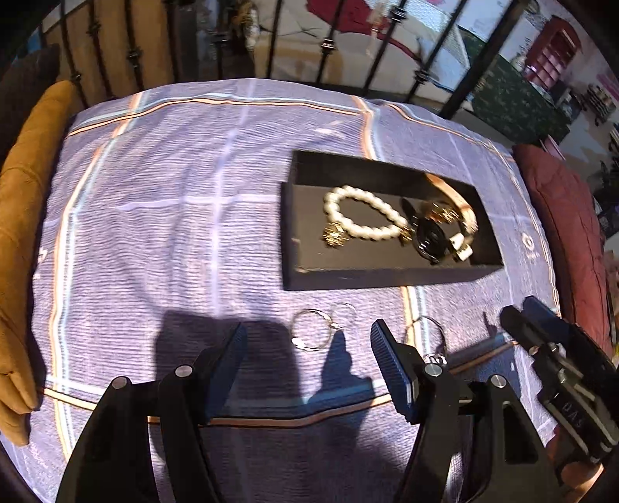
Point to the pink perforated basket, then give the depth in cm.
no pink perforated basket visible

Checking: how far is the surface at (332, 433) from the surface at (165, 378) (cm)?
11.7 centimeters

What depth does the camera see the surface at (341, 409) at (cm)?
13.4 centimeters

